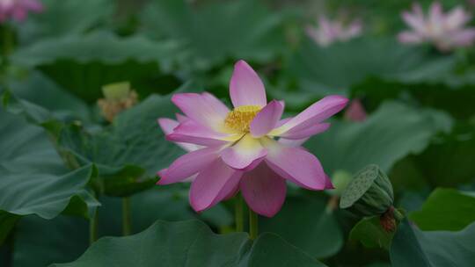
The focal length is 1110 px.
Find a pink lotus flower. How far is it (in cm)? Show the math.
Pixel: (245, 145)
Opposite edges: (170, 140), (328, 126)
Apparent span = √((328 − 170)² + (140 − 126)²) = 159 px
Physical span ≈ 19.6 cm
Depth = focal length × physical span ÷ apparent span = 1110 × 19.6 ÷ 159 = 136.8 cm
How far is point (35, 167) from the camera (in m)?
1.685
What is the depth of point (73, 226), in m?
1.837
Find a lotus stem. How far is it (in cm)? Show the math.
Pixel: (126, 217)
Opposite edges: (126, 198), (127, 234)
Apparent span = √((127 − 126)² + (234 − 198)²) = 36 px
Physical span ≈ 5.7 cm
Depth = focal length × physical span ÷ apparent span = 1110 × 5.7 ÷ 36 = 175.8 cm
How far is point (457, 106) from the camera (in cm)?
289.3
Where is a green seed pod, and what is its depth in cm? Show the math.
Pixel: (368, 193)
Opposite edges: (347, 209), (387, 176)
Apparent span = √((387 − 347)² + (209 − 176)²) = 52 px
Physical span ≈ 6.2 cm
Depth = focal length × physical span ÷ apparent span = 1110 × 6.2 ÷ 52 = 132.3 cm
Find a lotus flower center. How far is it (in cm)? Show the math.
Pixel: (241, 118)
Opposite edges: (227, 126), (259, 106)
Apparent span = √((259 − 227)² + (126 − 106)²) = 38 px
Physical span ≈ 4.9 cm
Depth = focal length × physical span ÷ apparent span = 1110 × 4.9 ÷ 38 = 143.1 cm
